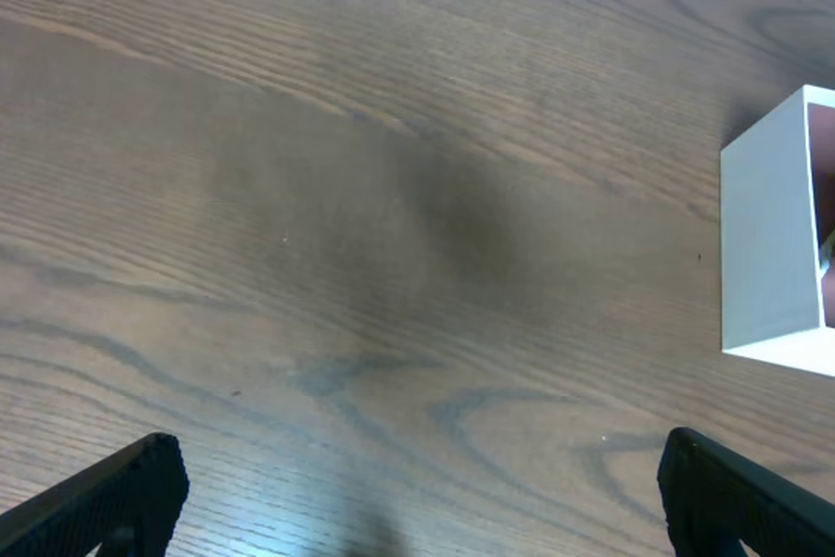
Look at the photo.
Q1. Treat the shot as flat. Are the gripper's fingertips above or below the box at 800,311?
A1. below

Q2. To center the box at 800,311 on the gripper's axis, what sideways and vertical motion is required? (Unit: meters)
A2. 0.253 m right and 0.089 m down

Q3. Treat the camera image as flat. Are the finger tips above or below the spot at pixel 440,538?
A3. above

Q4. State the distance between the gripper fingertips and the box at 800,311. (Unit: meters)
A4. 0.342 m

